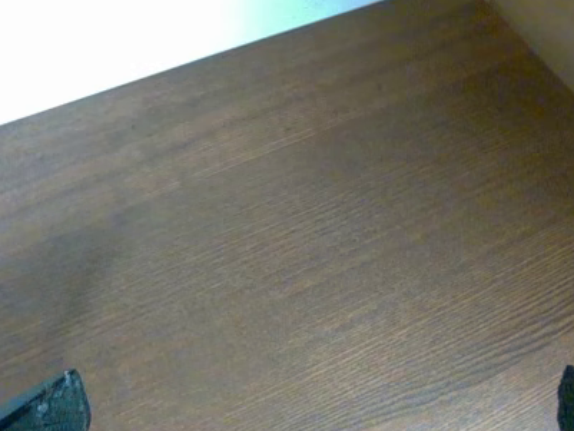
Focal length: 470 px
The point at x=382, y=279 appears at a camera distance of 397 millimeters.
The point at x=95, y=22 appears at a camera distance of 435 millimeters.
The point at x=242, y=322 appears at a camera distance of 382 millimeters.
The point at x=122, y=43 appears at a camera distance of 465 millimeters.
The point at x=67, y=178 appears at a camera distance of 450 millimeters.
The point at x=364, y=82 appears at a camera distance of 503 millimeters.
